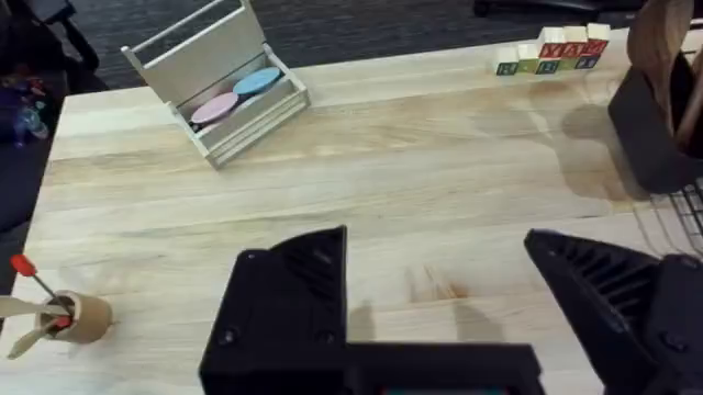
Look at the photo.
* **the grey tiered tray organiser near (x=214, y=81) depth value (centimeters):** 63.3
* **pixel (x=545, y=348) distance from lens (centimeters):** 47.5
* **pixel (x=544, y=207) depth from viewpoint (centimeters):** 54.3
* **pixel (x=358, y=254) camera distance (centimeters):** 54.2
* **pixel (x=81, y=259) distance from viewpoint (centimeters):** 57.7
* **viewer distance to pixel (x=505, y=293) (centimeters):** 50.4
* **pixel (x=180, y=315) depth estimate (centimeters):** 53.1
